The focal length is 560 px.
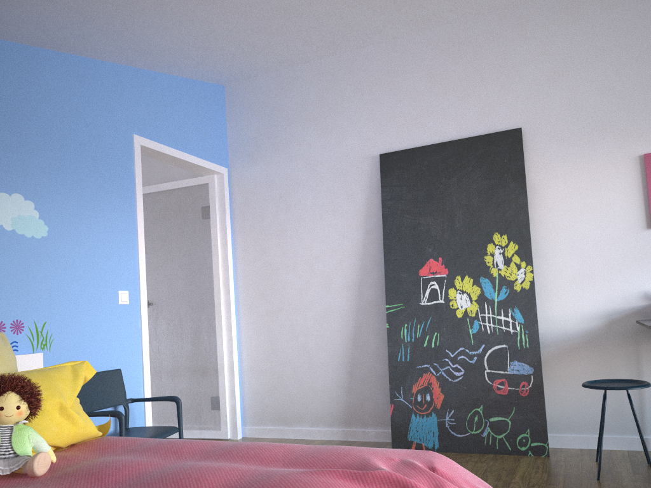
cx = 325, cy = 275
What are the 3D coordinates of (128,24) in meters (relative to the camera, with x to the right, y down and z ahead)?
(-1.01, -1.28, 2.87)

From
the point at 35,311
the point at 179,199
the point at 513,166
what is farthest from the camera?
the point at 179,199

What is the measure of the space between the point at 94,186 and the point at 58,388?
1.52 metres

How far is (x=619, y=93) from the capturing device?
339 centimetres

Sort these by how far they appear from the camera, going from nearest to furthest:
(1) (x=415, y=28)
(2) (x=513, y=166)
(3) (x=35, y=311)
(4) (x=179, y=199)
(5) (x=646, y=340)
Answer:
1. (3) (x=35, y=311)
2. (5) (x=646, y=340)
3. (2) (x=513, y=166)
4. (1) (x=415, y=28)
5. (4) (x=179, y=199)

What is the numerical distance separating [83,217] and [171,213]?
1.46m

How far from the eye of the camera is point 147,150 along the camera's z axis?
3.76 metres

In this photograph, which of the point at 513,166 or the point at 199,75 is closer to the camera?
the point at 513,166

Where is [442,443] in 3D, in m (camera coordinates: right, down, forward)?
(0.73, 1.05, 3.53)

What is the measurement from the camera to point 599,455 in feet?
9.19

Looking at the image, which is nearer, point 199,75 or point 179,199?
point 199,75

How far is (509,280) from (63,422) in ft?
8.49

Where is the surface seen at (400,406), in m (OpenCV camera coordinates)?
(0.49, 0.86, 3.67)

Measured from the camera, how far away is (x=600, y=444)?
2.83 metres

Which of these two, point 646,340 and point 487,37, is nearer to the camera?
point 646,340

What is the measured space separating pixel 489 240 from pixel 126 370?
237cm

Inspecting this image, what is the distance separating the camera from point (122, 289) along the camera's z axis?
3.38 metres

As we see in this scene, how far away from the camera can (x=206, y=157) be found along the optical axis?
4289 millimetres

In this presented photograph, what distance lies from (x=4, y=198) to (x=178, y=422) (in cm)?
145

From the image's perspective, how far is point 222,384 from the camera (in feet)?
14.3

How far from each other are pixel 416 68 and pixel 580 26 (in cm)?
104

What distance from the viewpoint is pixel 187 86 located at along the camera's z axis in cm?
415

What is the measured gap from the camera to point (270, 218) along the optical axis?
437cm
